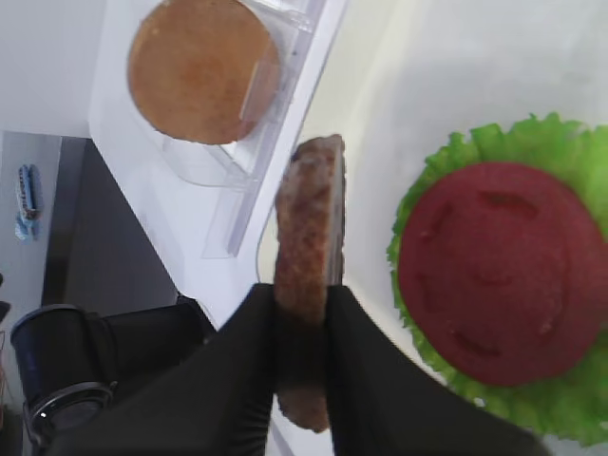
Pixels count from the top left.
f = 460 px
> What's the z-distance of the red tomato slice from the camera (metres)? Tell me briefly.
It's about 0.169 m away.
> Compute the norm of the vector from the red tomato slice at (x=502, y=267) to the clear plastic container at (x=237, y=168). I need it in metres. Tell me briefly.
0.246 m or so.
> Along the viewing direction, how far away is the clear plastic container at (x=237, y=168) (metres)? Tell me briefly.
Approximately 0.372 m.
